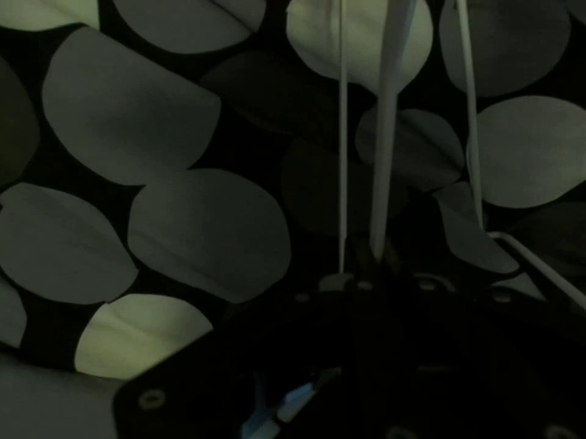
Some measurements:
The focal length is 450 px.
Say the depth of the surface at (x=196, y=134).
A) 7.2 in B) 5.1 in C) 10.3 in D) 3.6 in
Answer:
C) 10.3 in
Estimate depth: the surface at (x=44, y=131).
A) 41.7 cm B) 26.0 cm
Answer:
B) 26.0 cm
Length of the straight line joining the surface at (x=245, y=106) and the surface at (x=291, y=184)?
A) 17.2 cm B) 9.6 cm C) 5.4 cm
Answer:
C) 5.4 cm
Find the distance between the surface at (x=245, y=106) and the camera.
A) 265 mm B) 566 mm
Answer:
A) 265 mm
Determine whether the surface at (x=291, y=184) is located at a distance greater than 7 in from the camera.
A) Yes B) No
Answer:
A) Yes
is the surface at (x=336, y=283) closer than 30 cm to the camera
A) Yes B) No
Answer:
A) Yes
